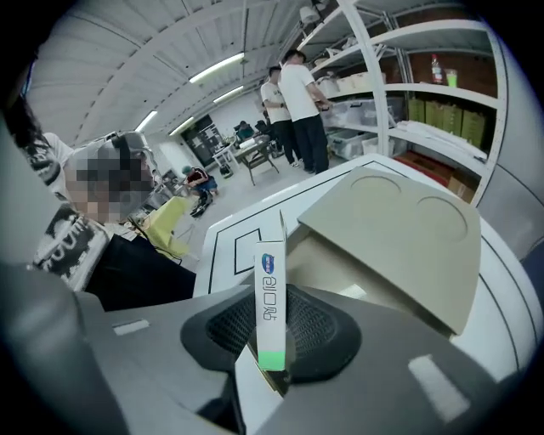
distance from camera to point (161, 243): 114.0 centimetres.
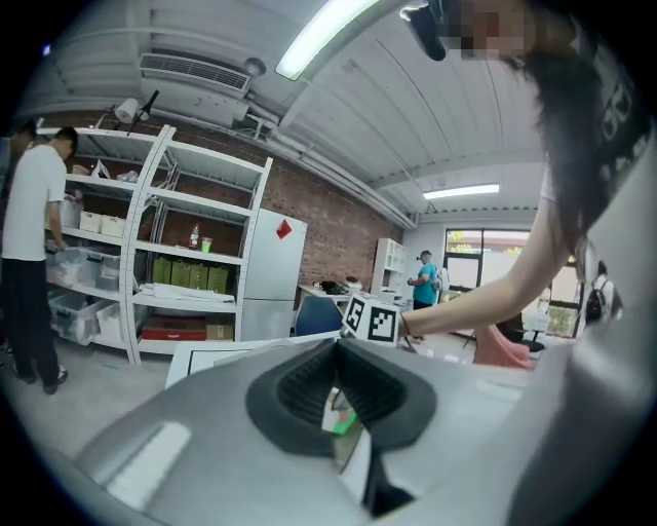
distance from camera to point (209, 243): 113.1 centimetres.
